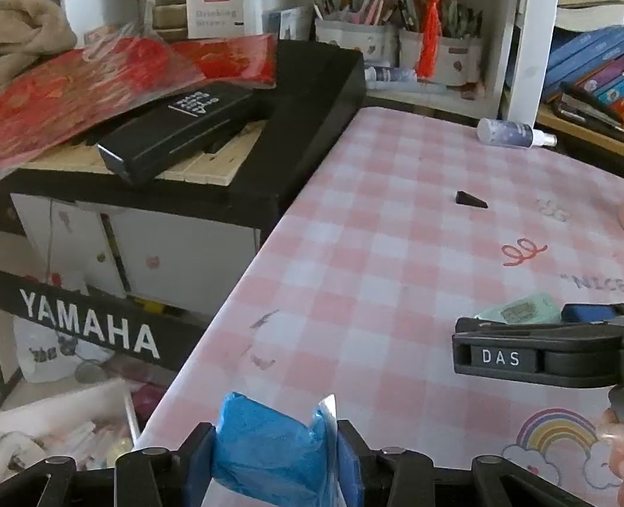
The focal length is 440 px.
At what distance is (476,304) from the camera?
296 mm

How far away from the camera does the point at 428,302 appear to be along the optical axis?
29.4cm

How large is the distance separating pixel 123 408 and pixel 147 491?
1.032 meters

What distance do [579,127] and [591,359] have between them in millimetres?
517

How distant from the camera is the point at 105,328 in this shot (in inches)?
31.73

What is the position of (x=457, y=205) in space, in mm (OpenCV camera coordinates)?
(136, -48, 400)

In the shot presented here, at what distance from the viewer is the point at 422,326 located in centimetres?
27.7

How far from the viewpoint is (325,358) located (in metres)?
0.254

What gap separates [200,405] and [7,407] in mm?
1146

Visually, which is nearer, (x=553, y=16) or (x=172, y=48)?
(x=553, y=16)

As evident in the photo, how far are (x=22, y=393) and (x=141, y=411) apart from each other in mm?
414

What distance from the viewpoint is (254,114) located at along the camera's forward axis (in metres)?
0.460

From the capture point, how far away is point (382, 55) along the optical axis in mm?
694

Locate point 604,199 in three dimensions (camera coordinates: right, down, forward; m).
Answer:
(0.354, -0.080, 0.451)

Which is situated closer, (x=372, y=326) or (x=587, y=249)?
(x=372, y=326)

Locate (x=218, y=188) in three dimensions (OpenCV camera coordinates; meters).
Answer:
(-0.083, -0.060, 0.394)

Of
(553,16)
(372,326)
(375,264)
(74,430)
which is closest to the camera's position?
(372,326)

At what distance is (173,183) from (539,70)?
0.474m

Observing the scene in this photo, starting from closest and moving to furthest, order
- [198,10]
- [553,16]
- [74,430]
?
[553,16] → [198,10] → [74,430]

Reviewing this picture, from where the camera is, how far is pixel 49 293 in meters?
0.821

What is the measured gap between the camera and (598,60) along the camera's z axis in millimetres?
516

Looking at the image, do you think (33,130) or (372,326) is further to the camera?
(33,130)

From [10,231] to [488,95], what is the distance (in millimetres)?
1681
